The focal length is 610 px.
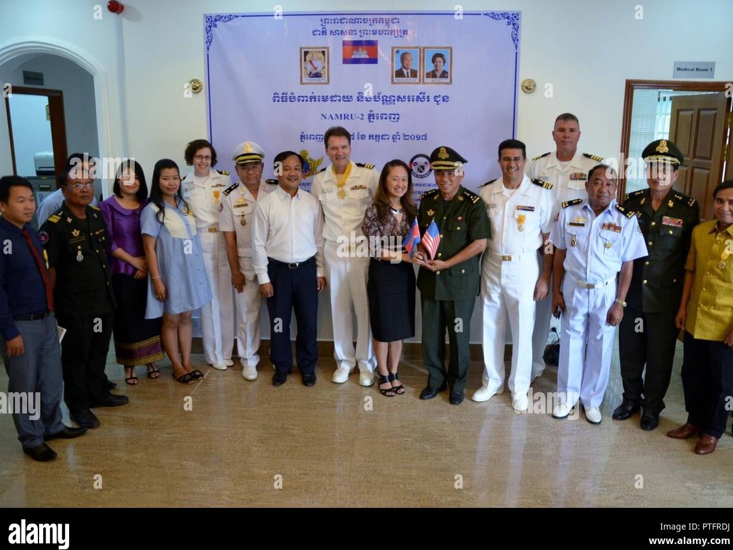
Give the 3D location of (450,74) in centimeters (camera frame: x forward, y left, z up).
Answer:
(466, -64, 153)

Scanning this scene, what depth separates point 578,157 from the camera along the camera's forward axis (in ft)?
14.1

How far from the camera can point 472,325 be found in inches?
199

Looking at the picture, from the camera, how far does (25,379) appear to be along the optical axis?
3334 millimetres

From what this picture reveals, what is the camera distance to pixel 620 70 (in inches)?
181

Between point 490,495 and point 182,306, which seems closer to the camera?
point 490,495

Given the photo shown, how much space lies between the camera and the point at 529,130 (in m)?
4.71

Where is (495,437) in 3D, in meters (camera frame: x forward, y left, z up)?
(3.72, -0.79, -0.99)

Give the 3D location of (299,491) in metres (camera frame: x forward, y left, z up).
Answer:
(3.13, 0.34, -1.11)

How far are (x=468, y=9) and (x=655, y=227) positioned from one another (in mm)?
2186

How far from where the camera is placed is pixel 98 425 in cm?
385

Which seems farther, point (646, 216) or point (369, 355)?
point (369, 355)

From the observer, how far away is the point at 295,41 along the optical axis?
4.71 meters

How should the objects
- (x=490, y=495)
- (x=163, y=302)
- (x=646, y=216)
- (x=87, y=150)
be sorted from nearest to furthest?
(x=490, y=495) < (x=646, y=216) < (x=163, y=302) < (x=87, y=150)

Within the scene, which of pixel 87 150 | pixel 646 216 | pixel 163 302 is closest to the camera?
pixel 646 216

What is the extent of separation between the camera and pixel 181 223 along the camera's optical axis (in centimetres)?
428

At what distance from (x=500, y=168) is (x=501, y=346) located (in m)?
1.40

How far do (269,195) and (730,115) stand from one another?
3.68 meters

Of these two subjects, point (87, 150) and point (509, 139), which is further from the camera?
point (87, 150)

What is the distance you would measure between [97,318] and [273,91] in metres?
2.17

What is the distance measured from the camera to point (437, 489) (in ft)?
10.3

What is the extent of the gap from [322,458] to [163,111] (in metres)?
3.11

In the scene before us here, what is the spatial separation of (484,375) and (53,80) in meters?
6.12
